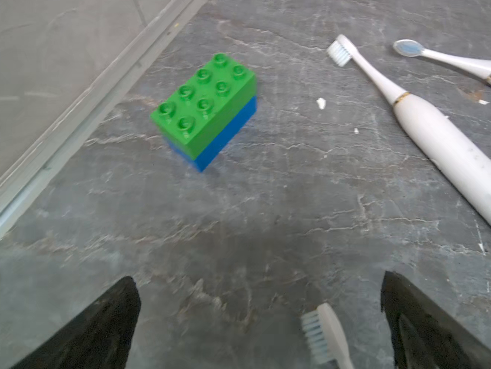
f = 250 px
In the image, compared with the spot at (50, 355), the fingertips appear higher.
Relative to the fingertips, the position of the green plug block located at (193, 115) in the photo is higher.
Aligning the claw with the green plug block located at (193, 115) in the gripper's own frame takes 1.6 in left and 1.6 in up.
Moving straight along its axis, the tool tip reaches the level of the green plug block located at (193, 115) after 3.2 in.
